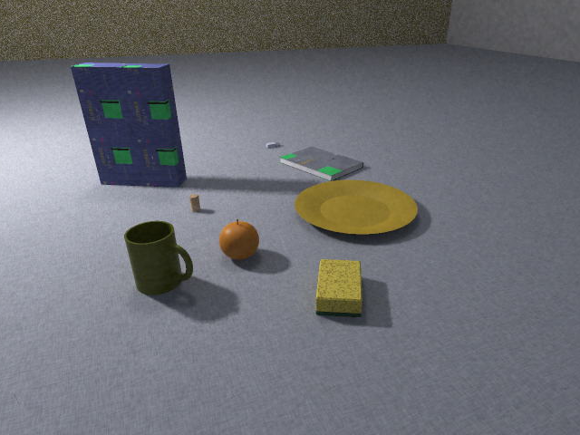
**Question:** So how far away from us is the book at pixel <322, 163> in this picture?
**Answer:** about 105.7 cm

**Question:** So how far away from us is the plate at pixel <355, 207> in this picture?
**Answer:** about 85.8 cm

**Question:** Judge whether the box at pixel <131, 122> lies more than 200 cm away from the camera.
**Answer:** nope

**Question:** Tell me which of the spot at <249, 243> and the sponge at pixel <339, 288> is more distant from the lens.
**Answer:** the spot at <249, 243>

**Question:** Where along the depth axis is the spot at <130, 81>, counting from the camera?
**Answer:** about 87.3 cm

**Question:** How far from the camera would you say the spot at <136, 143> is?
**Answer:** about 93.8 cm

